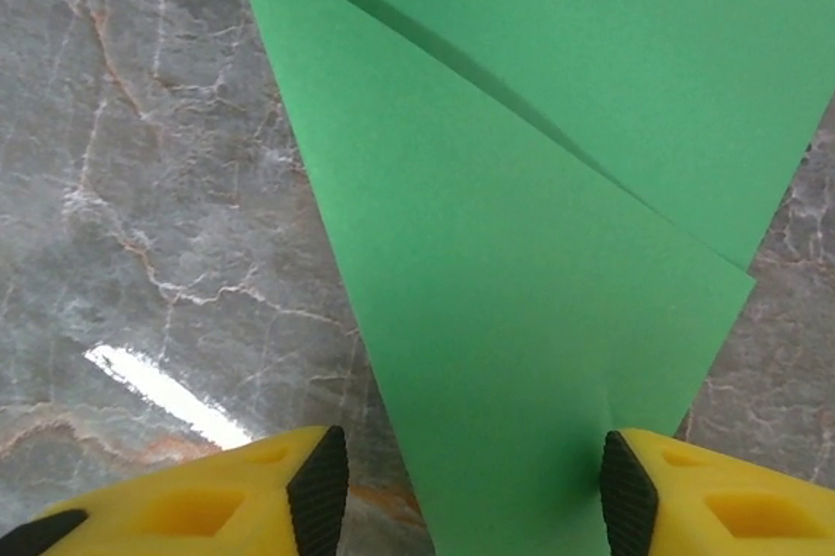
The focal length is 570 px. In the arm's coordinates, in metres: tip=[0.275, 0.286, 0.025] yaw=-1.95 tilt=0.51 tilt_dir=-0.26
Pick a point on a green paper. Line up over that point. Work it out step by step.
Green paper: pixel (536, 315)
Going straight down, the gripper lands at: (477, 442)
Offset right in the picture ≈ 0.011 m
Offset up in the picture ≈ 0.022 m
Picture right, in the arm's axes = (cos(yaw), sin(yaw)) = (cos(-1.95), sin(-1.95)) = (-0.370, -0.929)
Picture up, in the arm's axes = (-sin(yaw), cos(yaw)) = (0.929, -0.370)
Move = offset right × picture right + offset up × picture up = 0.011 × (-0.370, -0.929) + 0.022 × (0.929, -0.370) = (0.016, -0.018) m
New position = tip + move = (0.275, 0.286) + (0.016, -0.018) = (0.291, 0.268) m
Length of the move = √(0.016² + (-0.018)²) = 0.024 m
Lined up already (within 0.02 m)? 0.024 ≥ 0.02, so no
